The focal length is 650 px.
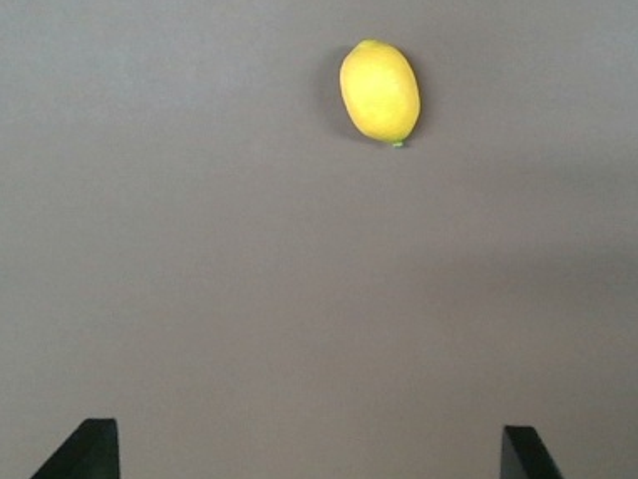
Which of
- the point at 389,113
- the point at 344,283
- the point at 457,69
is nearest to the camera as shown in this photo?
the point at 389,113

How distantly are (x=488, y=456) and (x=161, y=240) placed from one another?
1.260ft

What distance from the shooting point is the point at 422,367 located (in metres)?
0.631

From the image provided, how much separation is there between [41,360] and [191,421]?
16.0cm

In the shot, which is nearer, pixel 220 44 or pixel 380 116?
pixel 380 116

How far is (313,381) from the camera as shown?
0.642m

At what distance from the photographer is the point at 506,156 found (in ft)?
1.904

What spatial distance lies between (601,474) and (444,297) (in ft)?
0.806

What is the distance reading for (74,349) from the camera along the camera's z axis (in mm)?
653

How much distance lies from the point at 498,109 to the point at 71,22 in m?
0.391

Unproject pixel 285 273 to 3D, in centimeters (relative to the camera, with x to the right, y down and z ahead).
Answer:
(-3.1, 3.2, 62.0)

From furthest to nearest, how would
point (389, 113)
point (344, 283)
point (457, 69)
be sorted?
point (344, 283), point (457, 69), point (389, 113)

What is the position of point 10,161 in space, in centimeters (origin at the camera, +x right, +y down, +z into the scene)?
(-28.7, -7.3, 61.5)

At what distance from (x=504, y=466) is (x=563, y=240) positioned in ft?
1.592

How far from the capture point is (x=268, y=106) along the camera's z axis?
1.923 feet

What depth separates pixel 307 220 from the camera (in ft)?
1.992

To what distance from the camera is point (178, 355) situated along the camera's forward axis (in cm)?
64.7

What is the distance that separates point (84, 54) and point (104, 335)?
0.267 m

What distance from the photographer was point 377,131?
1.759ft

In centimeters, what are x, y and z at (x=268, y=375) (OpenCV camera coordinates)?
(-4.8, 13.3, 64.4)

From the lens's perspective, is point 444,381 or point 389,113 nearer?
point 389,113

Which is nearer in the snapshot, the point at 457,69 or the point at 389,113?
the point at 389,113

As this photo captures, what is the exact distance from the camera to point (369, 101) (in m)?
0.520
